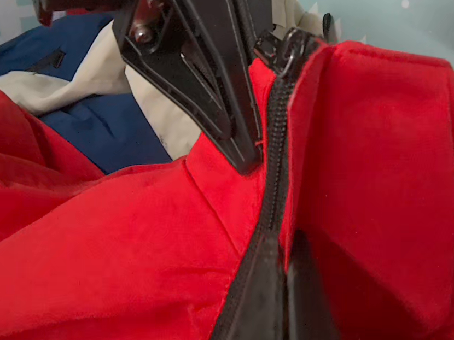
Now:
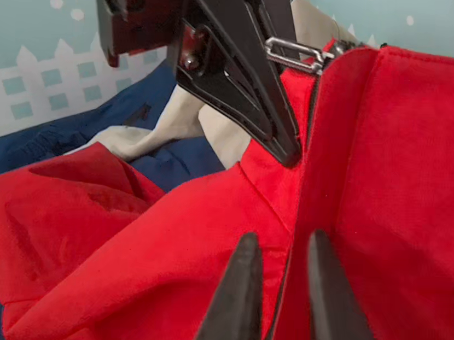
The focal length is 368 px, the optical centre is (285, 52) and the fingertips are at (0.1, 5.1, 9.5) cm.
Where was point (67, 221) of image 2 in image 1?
out of view
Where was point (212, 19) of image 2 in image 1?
out of view
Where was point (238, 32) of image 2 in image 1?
[207, 9]
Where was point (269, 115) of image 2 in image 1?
[230, 111]
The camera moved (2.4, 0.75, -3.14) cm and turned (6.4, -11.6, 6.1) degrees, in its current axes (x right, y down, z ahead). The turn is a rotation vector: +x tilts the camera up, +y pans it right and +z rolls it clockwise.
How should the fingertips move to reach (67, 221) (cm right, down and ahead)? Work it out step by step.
Same point in image 1: out of view, so can't triangulate
Estimated depth ≈ 27.7 cm
Right of the camera ≈ -16.5 cm
Down from the camera ≈ 11.9 cm
From the fingertips = (right, down, depth) - fingertips = (-16.5, 11.9, 27.7) - (0.1, 5.1, 9.5) = (-16.6, 6.8, 18.2) cm
Would the fingertips close on that exact spot? no
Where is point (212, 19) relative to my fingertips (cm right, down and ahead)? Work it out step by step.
Same point in image 1: out of view, so can't triangulate
Estimated depth ≈ 15.6 cm
Right of the camera = (x - centre x) · depth / focal length = (212 - 285) · 15.6 / 368 = -3.1 cm
Down from the camera = (y - centre y) · depth / focal length = (19 - 52) · 15.6 / 368 = -1.4 cm
From the fingertips = (right, down, depth) - fingertips = (-3.1, -1.4, 15.6) - (0.1, 5.1, 9.5) = (-3.2, -6.5, 6.1) cm
Would the fingertips close on that exact spot? no
